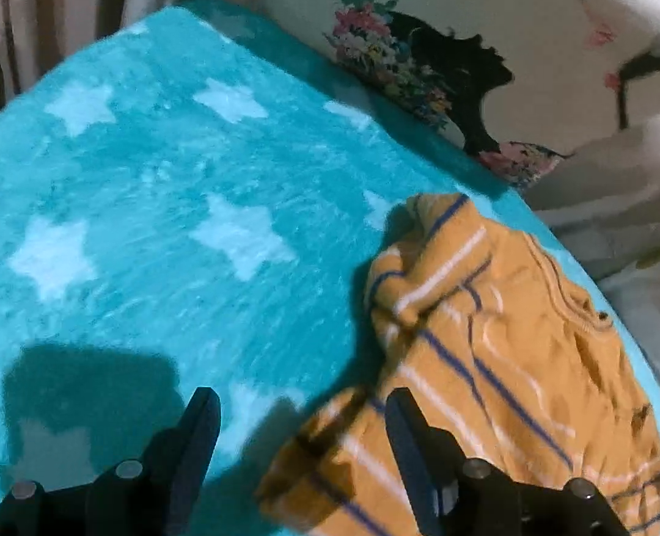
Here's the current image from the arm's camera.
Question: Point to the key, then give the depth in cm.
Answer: I can't see the key here.

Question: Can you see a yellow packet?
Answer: No.

Question: Where in the image can you see a turquoise star-print blanket?
Answer: (138,231)

Question: which is nearer, the surface at (113,451) or the small orange knit garment at (498,378)
Answer: The surface at (113,451).

